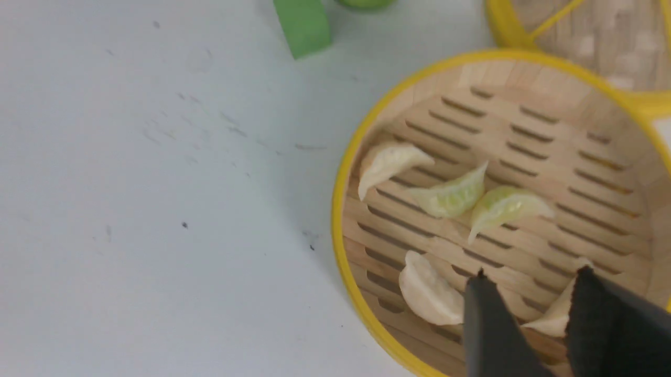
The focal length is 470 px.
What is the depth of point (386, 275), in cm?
32.7
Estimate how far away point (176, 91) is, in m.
0.412
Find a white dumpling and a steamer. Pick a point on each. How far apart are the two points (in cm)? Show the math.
White dumpling: at (427, 292), depth ≈ 31.3 cm
Steamer: at (343, 209), depth ≈ 33.6 cm
Offset across the image ≈ 7.8 cm
Depth offset = 33.6 − 31.3 = 2.3 cm
Straight-line distance = √(offset across the image² + depth offset²) = √(7.8² + 2.3²) = 8.1 cm
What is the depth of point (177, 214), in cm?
38.6
